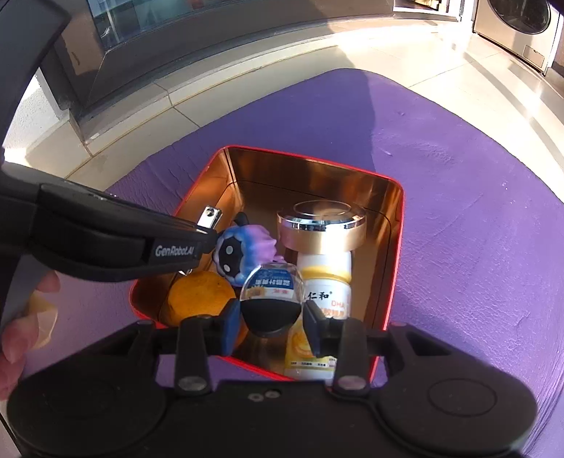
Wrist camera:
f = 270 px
Estimate the real-world distance between the point at (205, 293) and the point at (248, 120). Measure in inches. Just the number. -> 11.3
What is the distance between the camera and the point at (205, 293)? Measure in inches. Just the number. -> 7.0
Estimate the distance between the camera and the point at (347, 55). Measure in inches. Just the number. -> 22.7
Need the farther of the point at (248, 120) and the point at (277, 43) from the camera. -> point at (277, 43)
Guess how far the point at (260, 31) is from the lens. Measure in inches. Just the number. -> 22.0
depth of the point at (308, 264)
Measure in inches. Just the number. -> 7.6
how far away is the point at (381, 454) from the point at (347, 55)
Measure in inches. Just the number. -> 29.2
